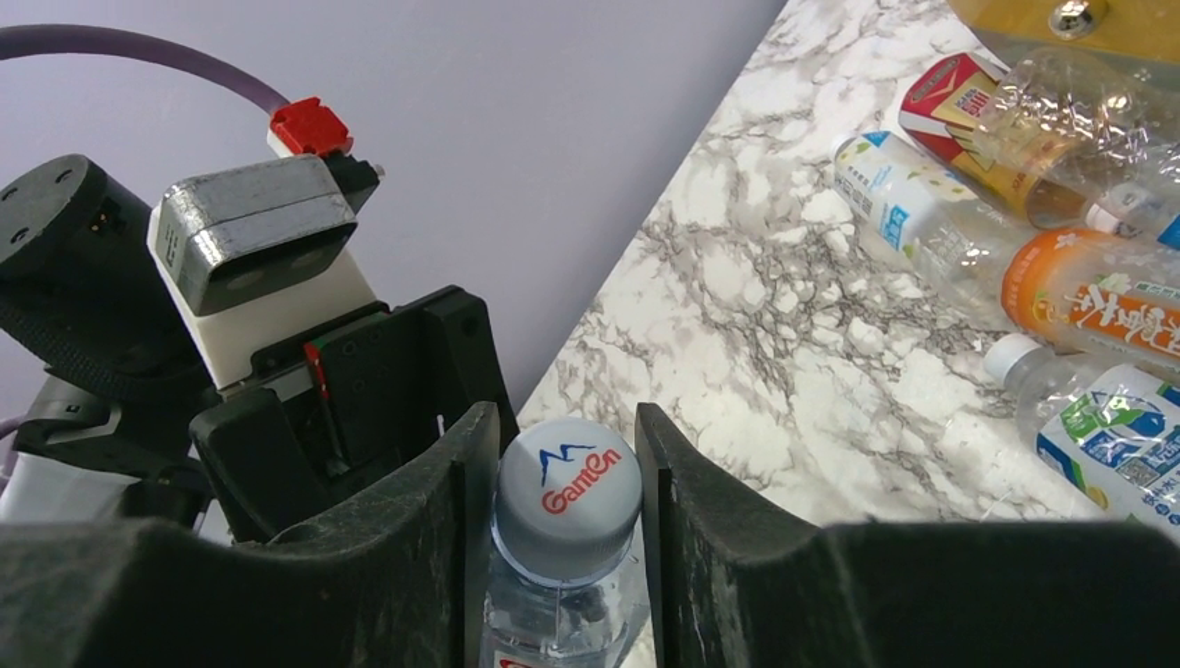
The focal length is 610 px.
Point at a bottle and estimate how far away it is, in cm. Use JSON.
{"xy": [1095, 409], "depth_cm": 29.0}
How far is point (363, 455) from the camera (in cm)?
21.2
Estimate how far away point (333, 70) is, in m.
0.639
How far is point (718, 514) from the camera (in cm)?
8.0
